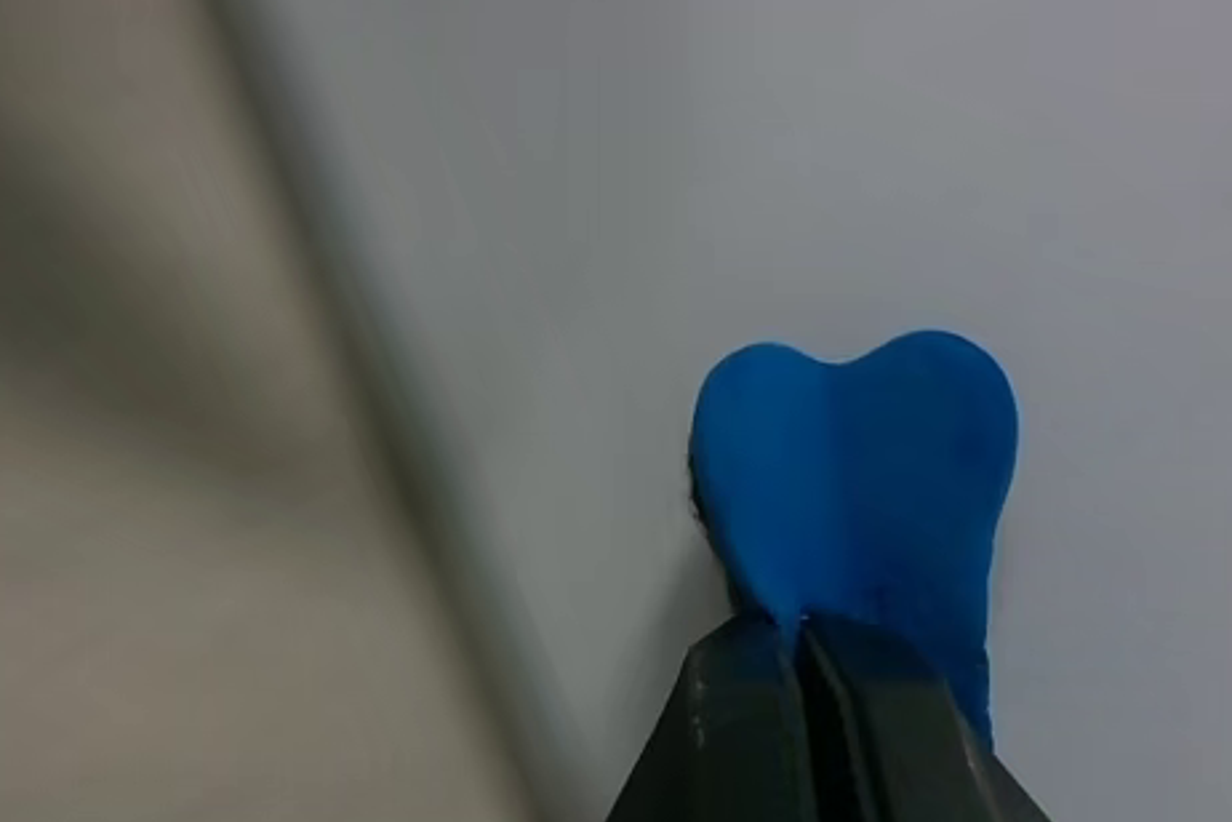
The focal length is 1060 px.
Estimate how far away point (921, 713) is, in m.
0.073
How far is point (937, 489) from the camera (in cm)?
10.8
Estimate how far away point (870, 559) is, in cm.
10.8
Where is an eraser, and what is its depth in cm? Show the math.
Pixel: (862, 473)
Endpoints: (700, 514), (992, 541)
Apparent size = √((992 - 700)² + (541 - 514)²) = 293 px
Actual size ≈ 3.1 cm
Depth = focal length × actual size / apparent size = 1060 × 3.1 / 293 = 11.2 cm
